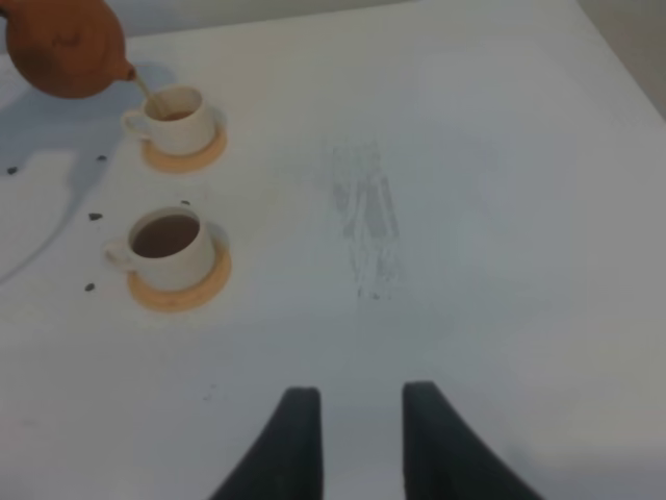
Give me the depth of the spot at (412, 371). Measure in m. 0.376
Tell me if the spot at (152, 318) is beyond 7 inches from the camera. Yes
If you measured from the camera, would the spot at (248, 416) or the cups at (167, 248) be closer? spot at (248, 416)
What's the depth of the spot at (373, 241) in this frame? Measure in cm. 44.8
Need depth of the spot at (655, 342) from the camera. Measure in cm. 37.6
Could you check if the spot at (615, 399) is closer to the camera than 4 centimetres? No
